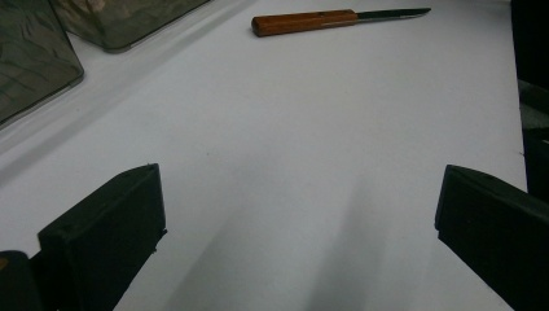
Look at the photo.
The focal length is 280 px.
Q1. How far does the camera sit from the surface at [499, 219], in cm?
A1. The camera is 6.7 cm from the surface at [499, 219].

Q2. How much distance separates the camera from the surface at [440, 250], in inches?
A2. That's 5.3 in.

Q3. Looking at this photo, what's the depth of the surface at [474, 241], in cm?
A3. Roughly 7.4 cm.

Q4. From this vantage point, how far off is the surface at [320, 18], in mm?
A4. Close to 242 mm.

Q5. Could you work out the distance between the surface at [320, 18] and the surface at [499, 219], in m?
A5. Roughly 0.221 m.

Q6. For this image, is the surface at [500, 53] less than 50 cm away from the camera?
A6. Yep.

